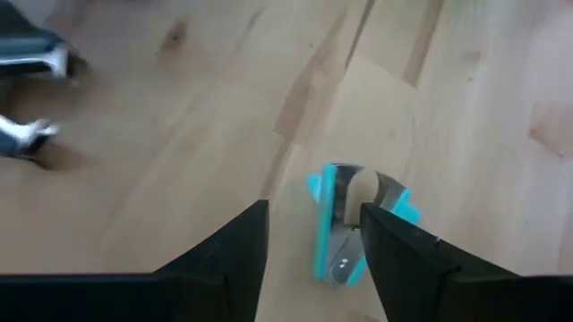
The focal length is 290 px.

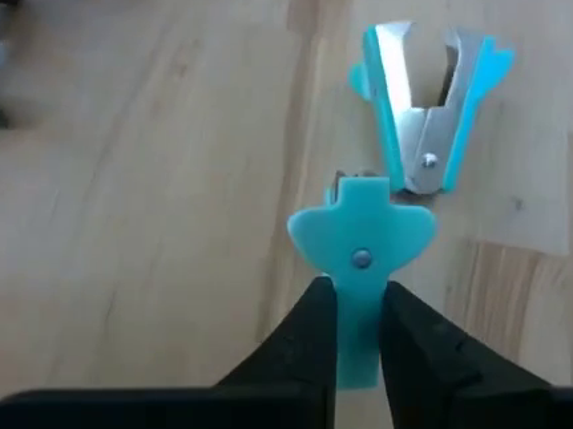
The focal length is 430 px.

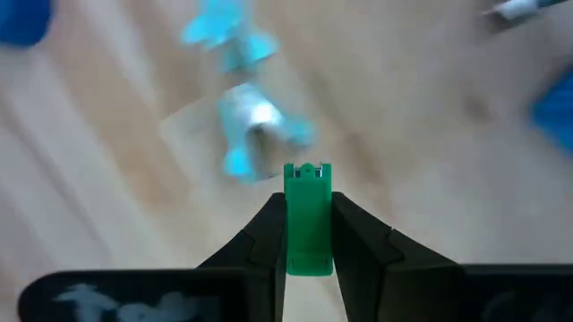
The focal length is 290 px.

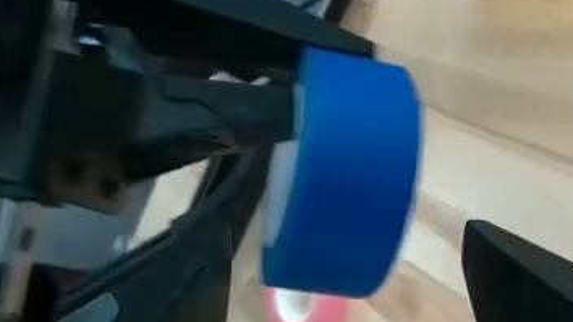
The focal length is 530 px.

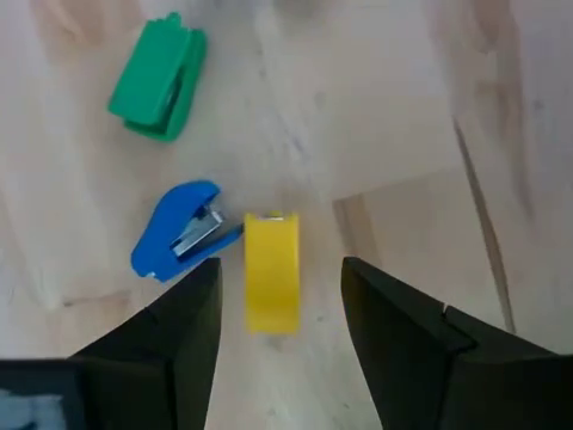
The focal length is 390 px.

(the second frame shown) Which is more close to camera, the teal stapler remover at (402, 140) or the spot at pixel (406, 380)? spot at pixel (406, 380)
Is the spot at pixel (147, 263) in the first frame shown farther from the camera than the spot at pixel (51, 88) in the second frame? no
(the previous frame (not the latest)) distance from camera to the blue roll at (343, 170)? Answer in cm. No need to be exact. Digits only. 10
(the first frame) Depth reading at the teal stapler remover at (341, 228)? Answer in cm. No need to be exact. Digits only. 14
